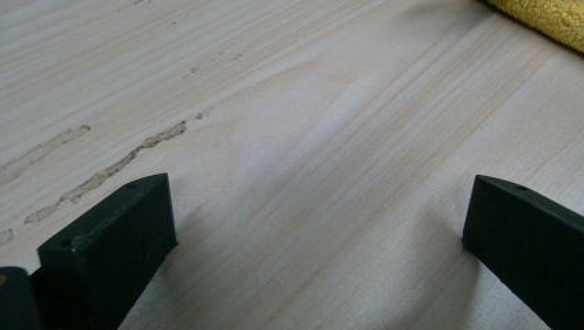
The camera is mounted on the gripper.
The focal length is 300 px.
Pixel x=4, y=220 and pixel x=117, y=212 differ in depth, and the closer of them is pixel x=117, y=212.
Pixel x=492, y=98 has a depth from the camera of 12.3 centimeters.
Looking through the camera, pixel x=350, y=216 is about 10.1 centimeters away.
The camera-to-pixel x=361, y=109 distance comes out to 12.1 centimeters.
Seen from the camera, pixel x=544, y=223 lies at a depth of 6.3 centimeters.
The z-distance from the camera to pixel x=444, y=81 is 12.7 centimeters.
